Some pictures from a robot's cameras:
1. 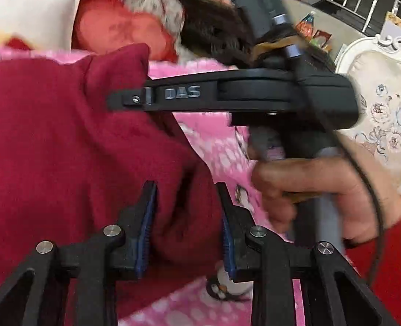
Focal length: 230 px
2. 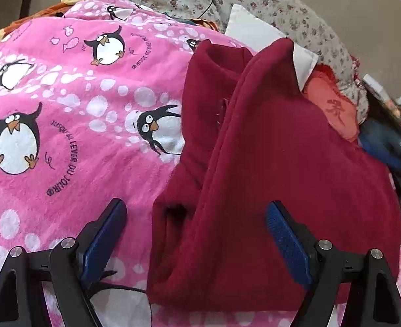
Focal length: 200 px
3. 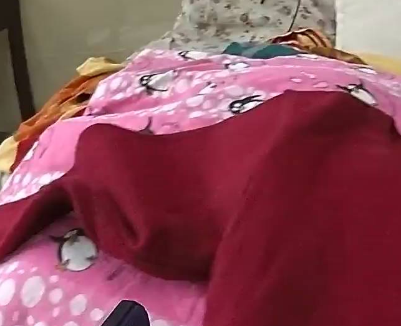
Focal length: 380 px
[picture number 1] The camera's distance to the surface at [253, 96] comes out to 0.101 m.
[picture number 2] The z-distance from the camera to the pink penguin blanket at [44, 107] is 0.106 m.
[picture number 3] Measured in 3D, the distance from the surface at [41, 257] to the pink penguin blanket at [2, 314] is 0.056 m.
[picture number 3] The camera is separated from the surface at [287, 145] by 0.288 m.
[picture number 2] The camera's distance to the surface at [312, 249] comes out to 0.071 m.
